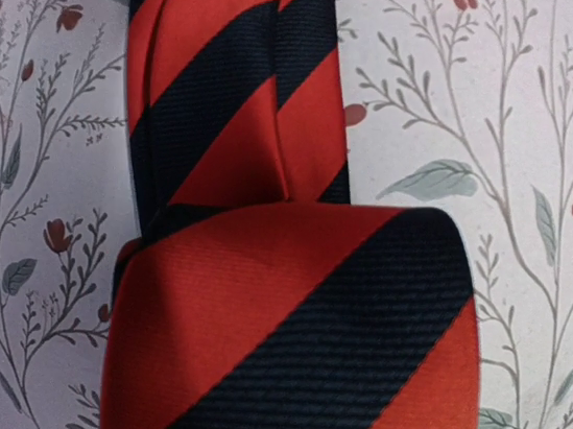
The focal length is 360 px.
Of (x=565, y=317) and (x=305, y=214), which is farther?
(x=565, y=317)

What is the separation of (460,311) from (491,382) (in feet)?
0.28

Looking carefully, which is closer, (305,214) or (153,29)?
(305,214)

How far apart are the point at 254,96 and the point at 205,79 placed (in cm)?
1.3

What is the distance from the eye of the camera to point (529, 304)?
102mm

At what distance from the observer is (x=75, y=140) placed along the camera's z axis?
0.10 meters

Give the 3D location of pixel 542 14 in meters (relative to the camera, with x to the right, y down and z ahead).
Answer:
(0.095, -0.075, 0.095)

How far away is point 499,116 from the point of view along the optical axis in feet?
0.32

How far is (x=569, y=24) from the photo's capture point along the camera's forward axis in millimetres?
94

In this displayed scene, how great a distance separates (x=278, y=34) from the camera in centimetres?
9.1

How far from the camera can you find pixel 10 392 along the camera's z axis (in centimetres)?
10.8

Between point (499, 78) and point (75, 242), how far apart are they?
0.15m

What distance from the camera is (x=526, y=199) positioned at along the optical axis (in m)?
0.10

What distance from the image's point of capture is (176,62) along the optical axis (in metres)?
0.09

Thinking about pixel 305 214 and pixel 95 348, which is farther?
pixel 95 348

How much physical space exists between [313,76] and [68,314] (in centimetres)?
11.1

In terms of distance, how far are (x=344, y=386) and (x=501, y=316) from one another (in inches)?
3.50

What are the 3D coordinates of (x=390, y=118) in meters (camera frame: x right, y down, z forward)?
(0.030, -0.028, 0.099)

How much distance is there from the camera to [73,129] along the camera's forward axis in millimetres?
100

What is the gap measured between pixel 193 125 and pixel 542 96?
0.374ft

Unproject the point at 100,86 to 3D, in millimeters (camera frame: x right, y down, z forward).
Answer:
(-60, -41, 99)
